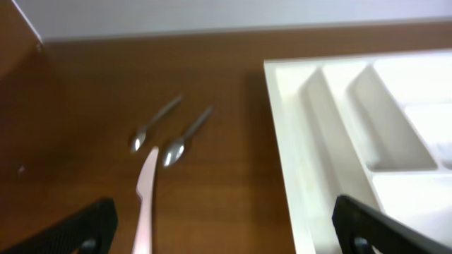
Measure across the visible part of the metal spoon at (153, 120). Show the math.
Physical size: about 11.4 cm
Edges: (130, 147), (172, 100)
Size in pixels = sqrt((172 - 130)^2 + (147 - 100)^2) = 63 px
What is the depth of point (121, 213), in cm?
29.4
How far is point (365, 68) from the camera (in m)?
0.377
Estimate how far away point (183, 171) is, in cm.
32.8
